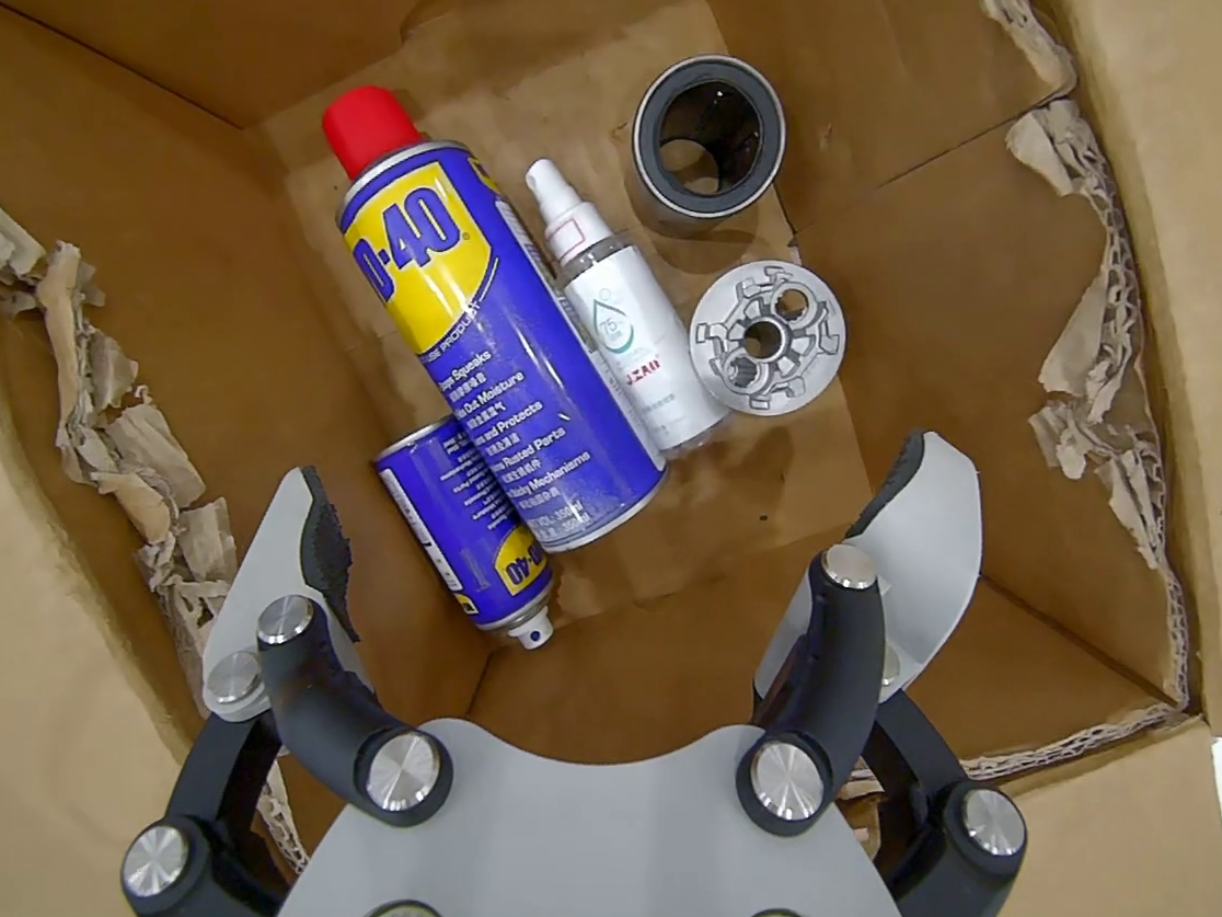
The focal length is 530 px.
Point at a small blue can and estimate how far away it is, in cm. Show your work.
Pixel: (438, 480)
Edge pixels: (407, 436), (544, 641)
Apparent size = sqrt((544 - 407)^2 + (641 - 436)^2) = 247 px
True size: about 11.2 cm
Distance = focal length * true size / apparent size = 530 * 11.2 / 247 = 24.0 cm
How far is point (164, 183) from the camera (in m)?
0.186
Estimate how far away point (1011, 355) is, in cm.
12.8
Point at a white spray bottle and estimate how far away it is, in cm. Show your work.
Pixel: (608, 283)
Edge pixels: (534, 162), (705, 440)
Apparent size = sqrt((705 - 534)^2 + (440 - 162)^2) = 326 px
True size: about 13.9 cm
Distance = focal length * true size / apparent size = 530 * 13.9 / 326 = 22.6 cm
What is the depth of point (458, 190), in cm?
18.9
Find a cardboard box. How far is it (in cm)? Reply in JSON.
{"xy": [150, 30], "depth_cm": 17.0}
